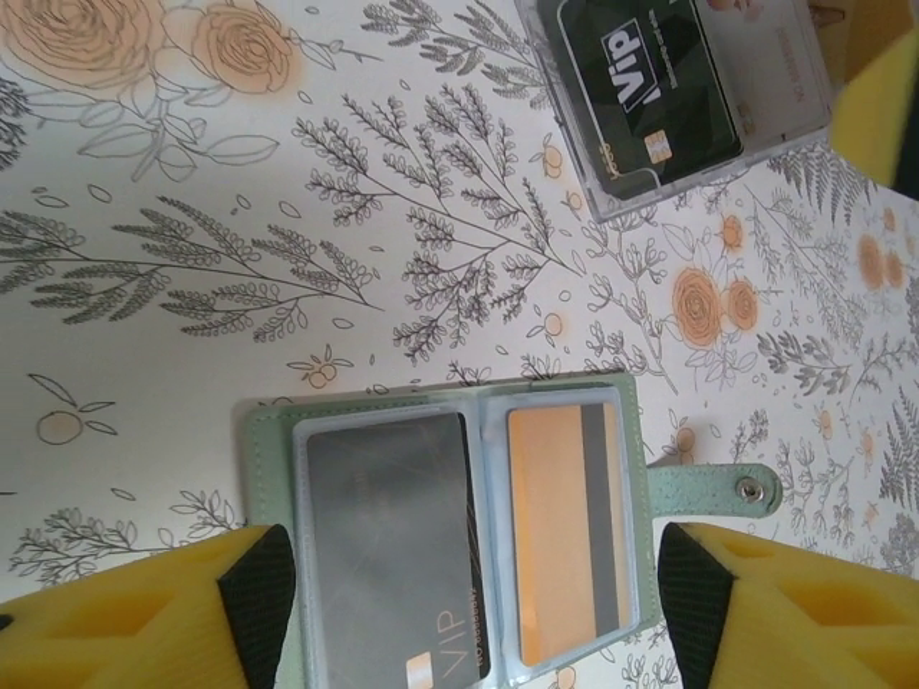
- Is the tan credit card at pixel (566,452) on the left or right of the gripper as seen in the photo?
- Right, that's it.
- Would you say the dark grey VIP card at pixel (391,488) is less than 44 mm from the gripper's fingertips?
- No.
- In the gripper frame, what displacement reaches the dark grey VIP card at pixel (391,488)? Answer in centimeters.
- Go 2.4 cm to the left, 3.8 cm down and 6.0 cm forward.
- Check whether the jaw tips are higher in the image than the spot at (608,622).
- Yes.
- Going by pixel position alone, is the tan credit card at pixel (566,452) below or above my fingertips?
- The tan credit card at pixel (566,452) appears above the fingertips in the 2D image.
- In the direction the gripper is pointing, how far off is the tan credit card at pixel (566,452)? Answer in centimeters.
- Still 9.8 cm.
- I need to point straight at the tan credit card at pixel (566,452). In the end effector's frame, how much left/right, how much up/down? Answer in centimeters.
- Aligning the claw with the tan credit card at pixel (566,452) in the end effector's frame takes 3.5 cm to the right and 5.3 cm down.
